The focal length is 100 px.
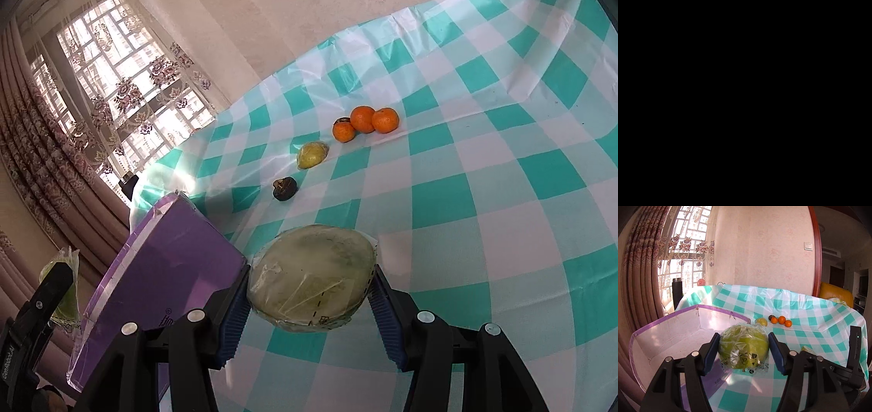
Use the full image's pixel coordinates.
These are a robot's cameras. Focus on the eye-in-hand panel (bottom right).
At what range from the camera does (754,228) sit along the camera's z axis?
89.9 centimetres

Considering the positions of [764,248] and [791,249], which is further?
[764,248]

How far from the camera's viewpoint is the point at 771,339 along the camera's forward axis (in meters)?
0.098

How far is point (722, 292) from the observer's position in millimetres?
587

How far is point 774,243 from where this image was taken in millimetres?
849

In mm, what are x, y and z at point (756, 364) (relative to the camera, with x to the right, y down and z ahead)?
(11, 52, 82)

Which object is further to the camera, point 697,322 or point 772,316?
point 772,316

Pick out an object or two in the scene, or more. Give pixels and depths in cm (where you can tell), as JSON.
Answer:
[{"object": "dark bottle", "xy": [677, 294], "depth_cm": 44.5}, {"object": "orange sofa", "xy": [835, 294]}, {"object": "purple-edged white box", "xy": [665, 333], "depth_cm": 25.5}, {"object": "teal-and-white checked tablecloth", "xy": [800, 309], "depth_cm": 54.6}]

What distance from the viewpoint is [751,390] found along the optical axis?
0.176 meters

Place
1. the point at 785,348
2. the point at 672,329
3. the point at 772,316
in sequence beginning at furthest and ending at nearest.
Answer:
the point at 772,316 → the point at 672,329 → the point at 785,348

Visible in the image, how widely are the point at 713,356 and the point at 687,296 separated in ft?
1.185

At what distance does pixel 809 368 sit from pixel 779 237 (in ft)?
3.811

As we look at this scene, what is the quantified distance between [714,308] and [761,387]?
0.301m

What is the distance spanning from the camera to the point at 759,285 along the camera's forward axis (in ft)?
3.648

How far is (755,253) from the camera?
101.3 centimetres

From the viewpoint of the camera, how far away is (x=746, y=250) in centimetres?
101.4

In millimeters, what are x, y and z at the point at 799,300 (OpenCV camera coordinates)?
(346, -59, 551)

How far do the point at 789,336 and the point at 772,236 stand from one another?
1.044 meters
